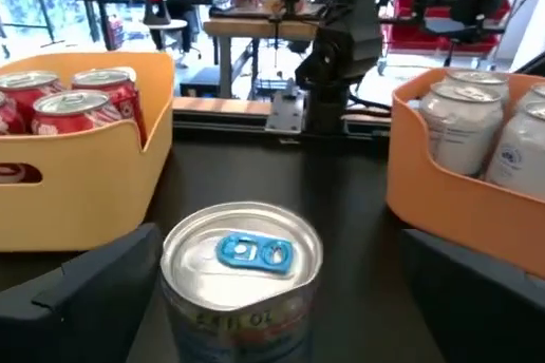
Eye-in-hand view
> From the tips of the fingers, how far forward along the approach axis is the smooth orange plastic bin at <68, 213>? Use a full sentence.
Measured along the approach axis, the fingertips are short of the smooth orange plastic bin at <68, 213> by 144 mm.
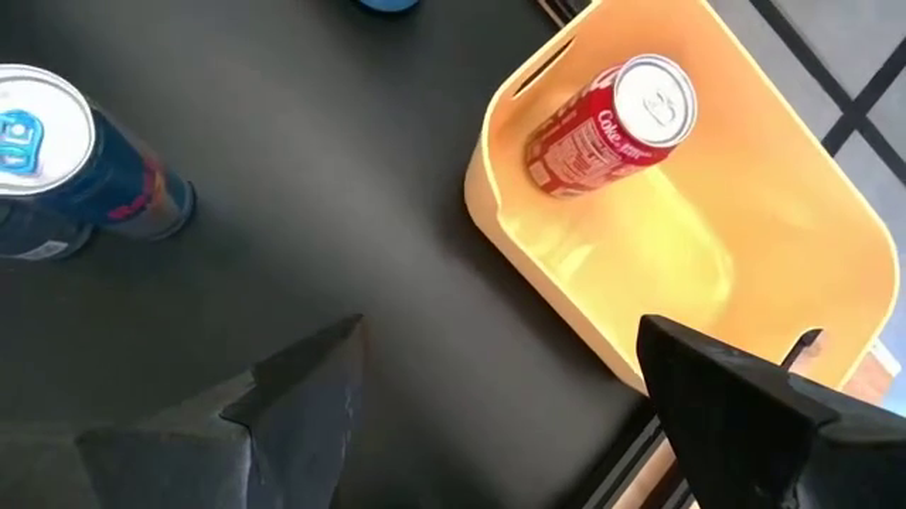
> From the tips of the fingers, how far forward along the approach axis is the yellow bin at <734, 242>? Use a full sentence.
Measured along the approach axis, the fingertips are short of the yellow bin at <734, 242> by 271 mm.
